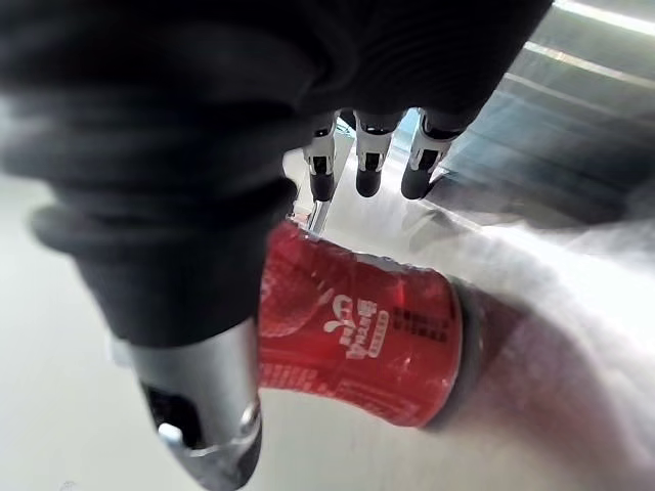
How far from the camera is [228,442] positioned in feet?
0.252

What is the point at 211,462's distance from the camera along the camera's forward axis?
77 millimetres

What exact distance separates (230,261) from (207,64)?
0.033 metres

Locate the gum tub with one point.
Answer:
[357,338]

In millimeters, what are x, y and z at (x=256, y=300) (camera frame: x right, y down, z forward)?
(-15, 10, 72)

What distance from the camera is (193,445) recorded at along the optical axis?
74 millimetres

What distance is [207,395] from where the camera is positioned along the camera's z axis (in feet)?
0.231

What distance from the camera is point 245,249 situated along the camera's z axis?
61 millimetres

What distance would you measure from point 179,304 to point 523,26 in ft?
0.285

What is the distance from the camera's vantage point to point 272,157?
5.7cm

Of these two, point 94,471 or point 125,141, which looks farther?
point 94,471

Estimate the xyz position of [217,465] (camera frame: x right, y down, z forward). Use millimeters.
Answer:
(-26, 53, 78)

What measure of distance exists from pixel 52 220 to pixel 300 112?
0.047 metres

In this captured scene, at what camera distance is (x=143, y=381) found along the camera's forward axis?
69 mm

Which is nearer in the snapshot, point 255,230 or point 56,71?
point 56,71

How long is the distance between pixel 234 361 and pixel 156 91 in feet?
0.182

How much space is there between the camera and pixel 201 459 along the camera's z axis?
7.6 centimetres
